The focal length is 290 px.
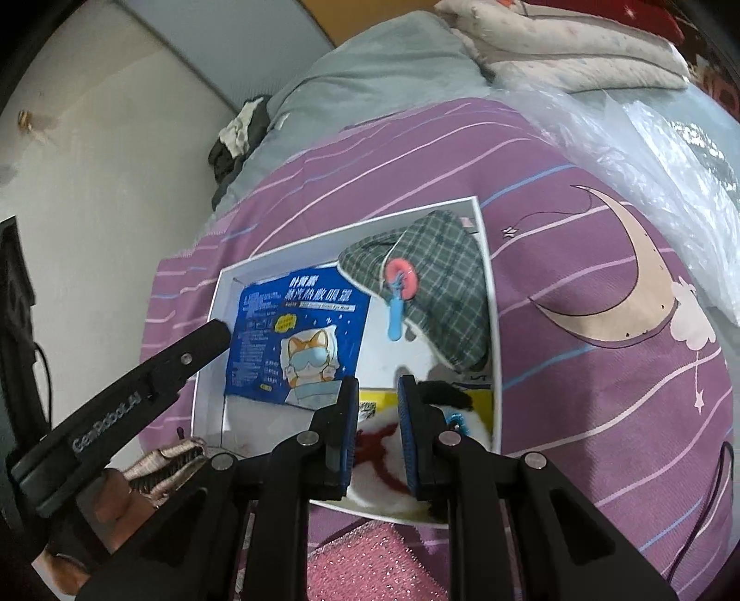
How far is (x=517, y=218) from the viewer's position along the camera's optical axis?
0.557 feet

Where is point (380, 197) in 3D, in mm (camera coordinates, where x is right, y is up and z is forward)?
(4, 95, 225)

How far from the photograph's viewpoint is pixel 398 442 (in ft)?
0.392

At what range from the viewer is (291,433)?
0.674ft

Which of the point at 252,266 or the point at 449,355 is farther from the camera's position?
the point at 252,266

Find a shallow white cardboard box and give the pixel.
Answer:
(488, 259)

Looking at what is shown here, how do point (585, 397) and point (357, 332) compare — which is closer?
point (585, 397)

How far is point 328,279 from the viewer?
23.8 centimetres

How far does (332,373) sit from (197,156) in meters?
0.804

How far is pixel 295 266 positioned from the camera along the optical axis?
0.839 ft

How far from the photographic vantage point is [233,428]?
0.237 meters

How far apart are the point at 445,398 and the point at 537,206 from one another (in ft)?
0.463

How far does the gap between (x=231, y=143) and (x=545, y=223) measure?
0.793 m

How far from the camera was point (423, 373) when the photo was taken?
178mm

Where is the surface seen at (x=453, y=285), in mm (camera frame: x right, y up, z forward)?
(41, 13, 145)

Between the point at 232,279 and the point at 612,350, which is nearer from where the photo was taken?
the point at 612,350

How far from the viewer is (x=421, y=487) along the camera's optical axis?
6.3 centimetres

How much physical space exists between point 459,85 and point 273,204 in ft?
1.261

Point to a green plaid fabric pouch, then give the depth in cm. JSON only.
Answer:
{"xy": [444, 282], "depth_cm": 14.7}

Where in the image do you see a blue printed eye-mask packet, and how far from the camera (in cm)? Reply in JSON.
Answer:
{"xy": [296, 333], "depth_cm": 22.9}
